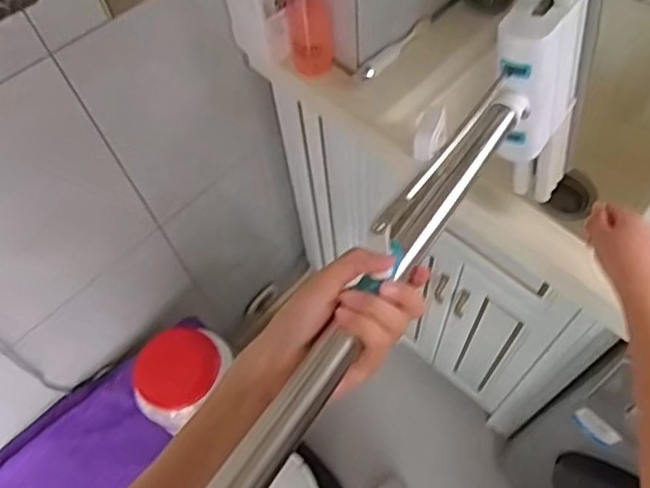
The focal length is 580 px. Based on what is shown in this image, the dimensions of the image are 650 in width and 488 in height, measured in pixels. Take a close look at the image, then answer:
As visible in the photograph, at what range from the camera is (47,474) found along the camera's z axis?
109.9cm

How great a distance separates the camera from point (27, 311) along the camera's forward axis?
97.4cm

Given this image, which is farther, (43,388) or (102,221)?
(43,388)

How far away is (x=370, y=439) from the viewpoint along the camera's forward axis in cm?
166.1

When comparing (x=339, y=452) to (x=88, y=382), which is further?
(x=339, y=452)

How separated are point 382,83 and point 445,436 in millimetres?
1039

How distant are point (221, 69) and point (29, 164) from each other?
0.920ft

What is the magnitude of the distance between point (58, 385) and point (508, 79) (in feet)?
3.191

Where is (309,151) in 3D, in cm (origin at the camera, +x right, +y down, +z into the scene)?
(-2.4, -17.1, 106.5)

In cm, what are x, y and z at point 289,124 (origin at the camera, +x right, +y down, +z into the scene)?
(-5.9, -21.3, 102.7)

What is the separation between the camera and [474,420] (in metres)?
1.501

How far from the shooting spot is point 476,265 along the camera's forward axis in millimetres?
958

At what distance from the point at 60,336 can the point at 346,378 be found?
0.792m

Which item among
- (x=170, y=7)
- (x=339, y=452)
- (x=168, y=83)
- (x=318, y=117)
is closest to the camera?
(x=170, y=7)

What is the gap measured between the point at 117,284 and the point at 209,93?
0.380 meters

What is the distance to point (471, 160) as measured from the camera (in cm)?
47.4

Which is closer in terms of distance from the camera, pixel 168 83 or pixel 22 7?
pixel 22 7

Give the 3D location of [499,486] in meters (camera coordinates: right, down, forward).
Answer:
(0.424, 0.570, 1.422)

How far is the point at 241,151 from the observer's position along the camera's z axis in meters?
1.079

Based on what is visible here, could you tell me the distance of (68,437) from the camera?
1107 millimetres

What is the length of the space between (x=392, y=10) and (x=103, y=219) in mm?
533

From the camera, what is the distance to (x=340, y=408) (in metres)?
1.686

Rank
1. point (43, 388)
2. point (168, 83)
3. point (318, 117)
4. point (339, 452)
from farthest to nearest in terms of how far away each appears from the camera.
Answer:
point (339, 452), point (43, 388), point (318, 117), point (168, 83)
